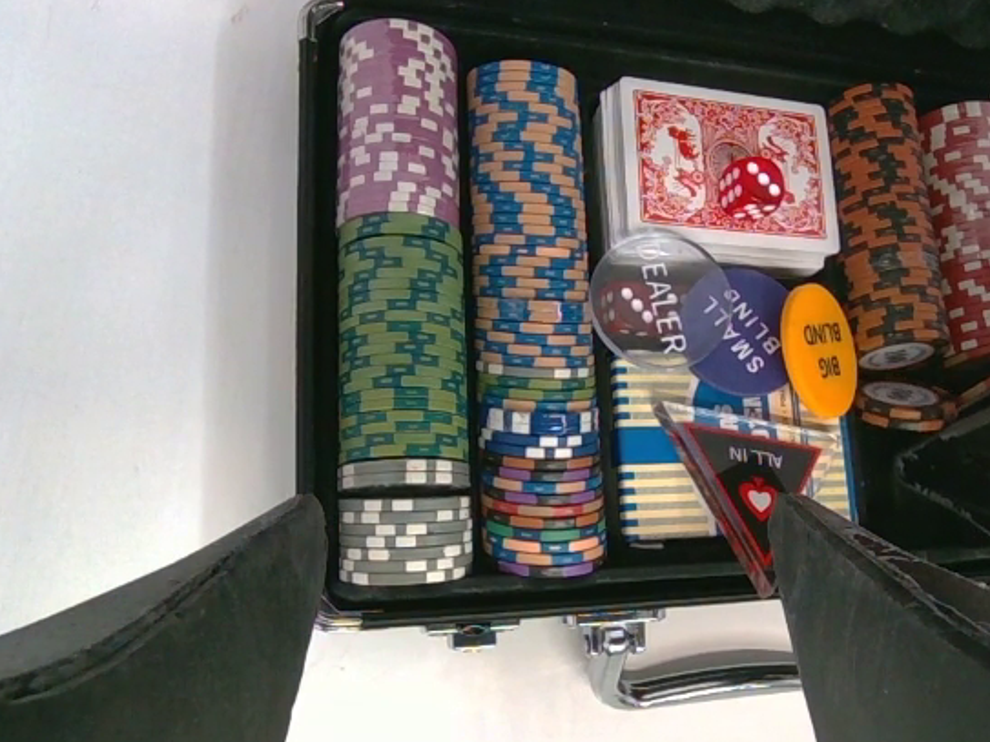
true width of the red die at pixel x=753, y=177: 23 mm
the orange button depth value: 277 mm
